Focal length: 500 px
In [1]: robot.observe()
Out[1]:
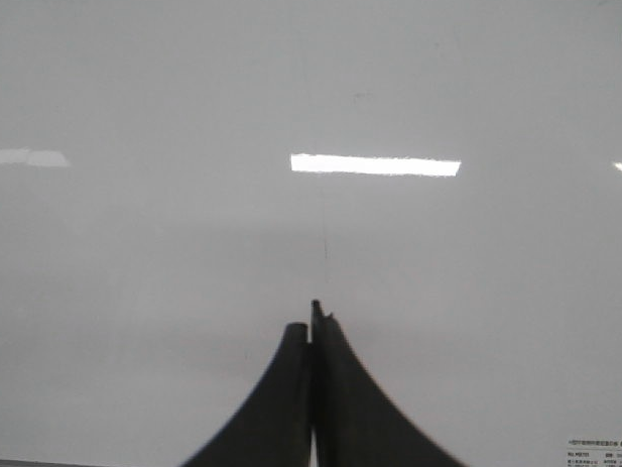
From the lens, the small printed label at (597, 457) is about two hundred ninety-nine millimetres away.
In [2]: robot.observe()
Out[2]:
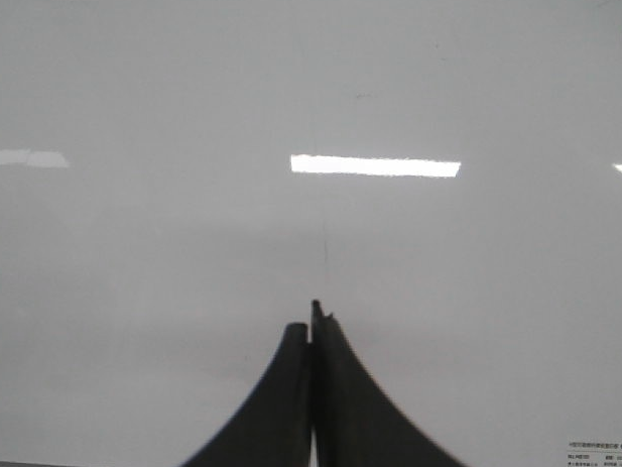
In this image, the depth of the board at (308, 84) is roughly three hundred six millimetres.
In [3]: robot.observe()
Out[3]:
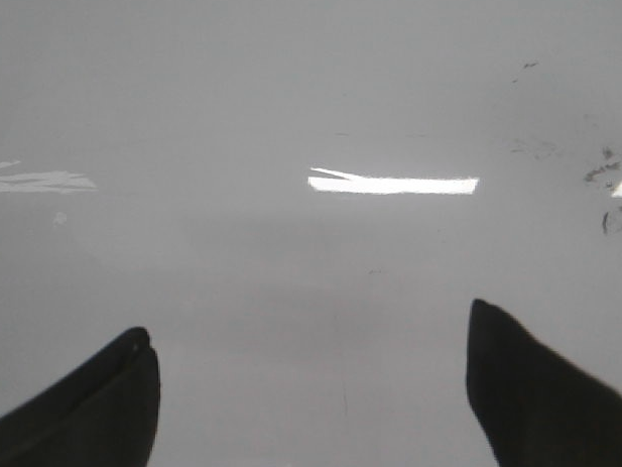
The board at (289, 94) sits three hundred fifty-seven millimetres from the camera.
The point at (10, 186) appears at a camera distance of three hundred eighty-four millimetres.
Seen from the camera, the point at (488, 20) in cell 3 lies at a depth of three hundred forty-one millimetres.
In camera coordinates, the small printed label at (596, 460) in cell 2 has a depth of two hundred ninety-nine millimetres.
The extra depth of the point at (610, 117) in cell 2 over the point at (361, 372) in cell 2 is two hundred five millimetres.
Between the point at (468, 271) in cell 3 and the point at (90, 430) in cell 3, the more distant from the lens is the point at (468, 271) in cell 3.
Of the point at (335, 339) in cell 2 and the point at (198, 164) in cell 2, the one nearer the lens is the point at (335, 339) in cell 2.
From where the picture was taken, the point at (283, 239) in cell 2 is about three hundred eight millimetres away.
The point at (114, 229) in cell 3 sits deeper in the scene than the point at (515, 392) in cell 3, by two hundred eighty-three millimetres.
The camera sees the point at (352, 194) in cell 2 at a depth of three hundred four millimetres.
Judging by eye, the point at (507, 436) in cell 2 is three hundred three millimetres from the camera.
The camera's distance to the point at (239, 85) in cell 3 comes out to three hundred fifty-nine millimetres.
